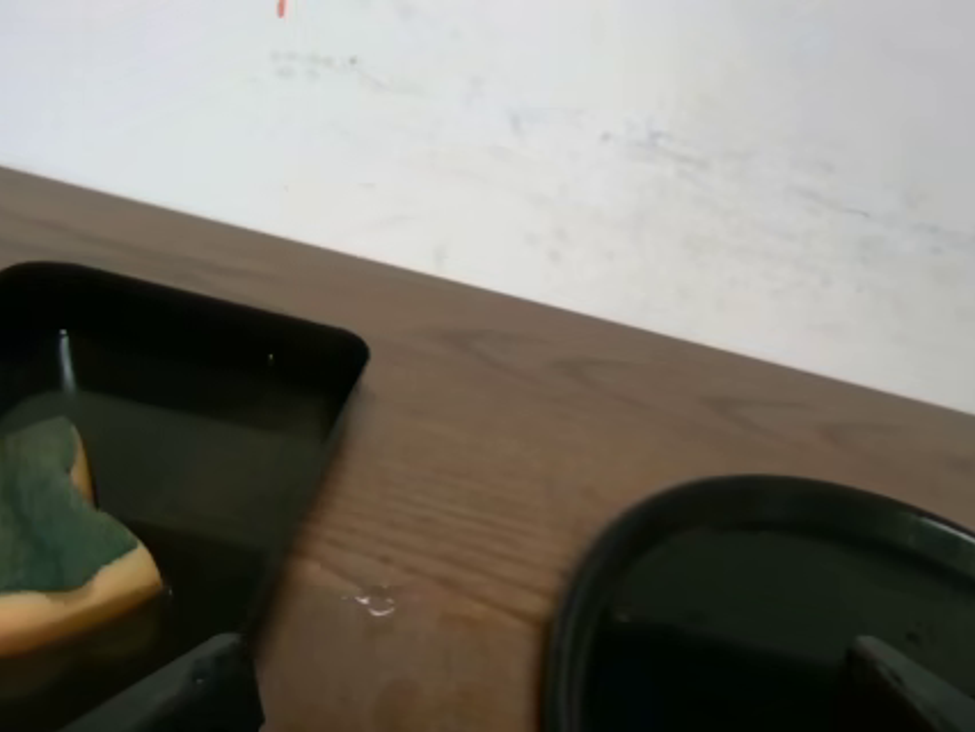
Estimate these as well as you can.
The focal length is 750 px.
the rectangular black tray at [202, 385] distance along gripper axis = 29.0 centimetres.
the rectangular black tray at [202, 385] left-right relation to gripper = Left.
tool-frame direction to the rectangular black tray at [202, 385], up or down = Down.
